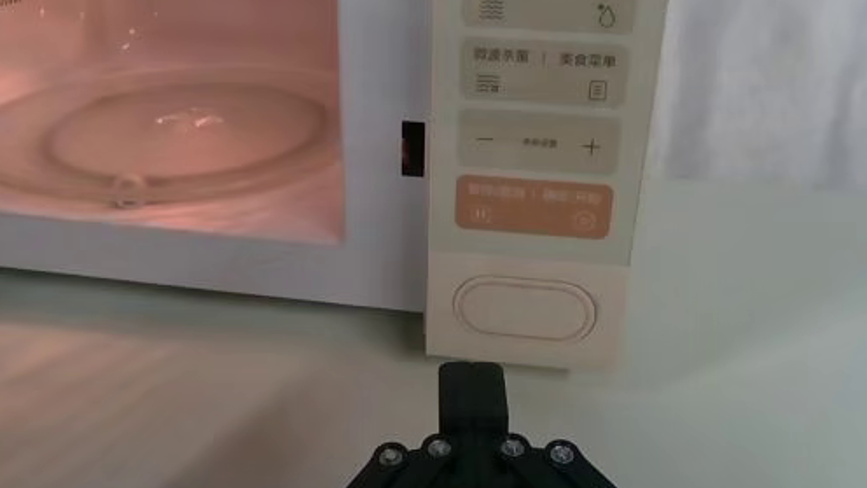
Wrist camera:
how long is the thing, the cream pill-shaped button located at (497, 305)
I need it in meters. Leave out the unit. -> 0.057
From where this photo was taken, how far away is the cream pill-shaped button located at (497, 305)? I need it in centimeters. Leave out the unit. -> 28.2
